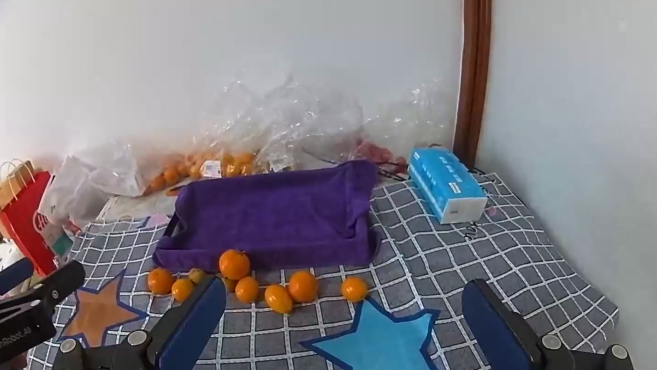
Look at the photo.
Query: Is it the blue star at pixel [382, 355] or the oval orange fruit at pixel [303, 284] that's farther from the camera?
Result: the oval orange fruit
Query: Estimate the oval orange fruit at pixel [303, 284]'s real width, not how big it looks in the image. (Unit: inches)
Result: 1.4 in
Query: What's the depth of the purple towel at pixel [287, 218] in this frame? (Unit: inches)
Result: 18.9 in
